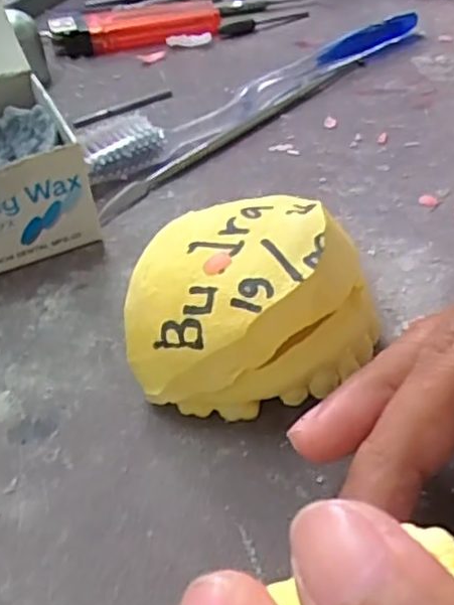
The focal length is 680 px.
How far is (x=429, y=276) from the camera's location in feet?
0.65

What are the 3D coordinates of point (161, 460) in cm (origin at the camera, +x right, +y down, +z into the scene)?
(-1.5, 3.6, 15.8)

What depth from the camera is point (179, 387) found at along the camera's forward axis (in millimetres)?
156

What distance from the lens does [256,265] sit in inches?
6.06

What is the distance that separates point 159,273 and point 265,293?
28 millimetres

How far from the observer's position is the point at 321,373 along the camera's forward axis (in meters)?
0.16

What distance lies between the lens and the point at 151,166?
24.5 cm

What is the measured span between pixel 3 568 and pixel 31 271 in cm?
9.2

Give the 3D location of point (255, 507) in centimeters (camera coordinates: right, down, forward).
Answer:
(0.6, 4.5, 14.9)

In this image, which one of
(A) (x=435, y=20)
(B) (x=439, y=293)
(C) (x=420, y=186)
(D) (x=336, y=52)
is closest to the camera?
(B) (x=439, y=293)

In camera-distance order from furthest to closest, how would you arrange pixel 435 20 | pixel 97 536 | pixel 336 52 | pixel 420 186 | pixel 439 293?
pixel 435 20 > pixel 336 52 > pixel 420 186 > pixel 439 293 > pixel 97 536

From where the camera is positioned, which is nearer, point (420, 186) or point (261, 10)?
point (420, 186)

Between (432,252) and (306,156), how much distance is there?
0.07 m

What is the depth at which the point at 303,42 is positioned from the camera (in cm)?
32.0

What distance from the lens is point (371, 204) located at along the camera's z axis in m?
0.22

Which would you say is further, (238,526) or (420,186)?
(420,186)

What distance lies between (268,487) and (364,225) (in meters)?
0.10

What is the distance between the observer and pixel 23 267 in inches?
8.15

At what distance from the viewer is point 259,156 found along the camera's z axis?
248 mm

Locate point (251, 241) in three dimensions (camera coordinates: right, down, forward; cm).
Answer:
(0.6, -1.5, 16.0)

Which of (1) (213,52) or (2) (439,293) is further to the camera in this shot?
(1) (213,52)

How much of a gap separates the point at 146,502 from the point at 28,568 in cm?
2.6
